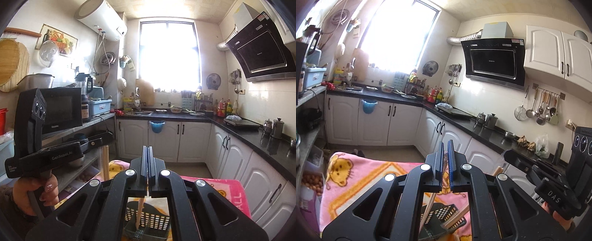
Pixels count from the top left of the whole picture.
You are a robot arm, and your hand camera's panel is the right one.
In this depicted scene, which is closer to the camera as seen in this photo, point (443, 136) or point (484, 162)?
point (484, 162)

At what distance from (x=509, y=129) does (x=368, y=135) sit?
167.2 centimetres

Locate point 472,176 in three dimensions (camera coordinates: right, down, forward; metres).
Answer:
(0.019, 0.038, 0.066)

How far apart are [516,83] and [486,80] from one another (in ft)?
1.437

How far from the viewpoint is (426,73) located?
1901mm

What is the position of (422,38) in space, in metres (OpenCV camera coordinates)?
(-0.385, -1.458, 1.703)

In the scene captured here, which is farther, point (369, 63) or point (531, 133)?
point (369, 63)

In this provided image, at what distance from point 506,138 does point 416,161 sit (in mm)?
1092

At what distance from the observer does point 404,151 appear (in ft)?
4.812

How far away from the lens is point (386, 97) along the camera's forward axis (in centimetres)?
116.0

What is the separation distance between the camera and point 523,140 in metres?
0.902

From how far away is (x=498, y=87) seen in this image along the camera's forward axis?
1.317 metres

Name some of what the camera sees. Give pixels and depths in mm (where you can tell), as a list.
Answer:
- black perforated utensil basket (442,216)
- pink cartoon blanket (357,178): 318 mm

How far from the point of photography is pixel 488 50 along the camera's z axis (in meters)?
1.122

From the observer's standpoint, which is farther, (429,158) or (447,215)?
(447,215)

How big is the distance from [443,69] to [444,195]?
2089mm

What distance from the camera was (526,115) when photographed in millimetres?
1006

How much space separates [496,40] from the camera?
947 millimetres
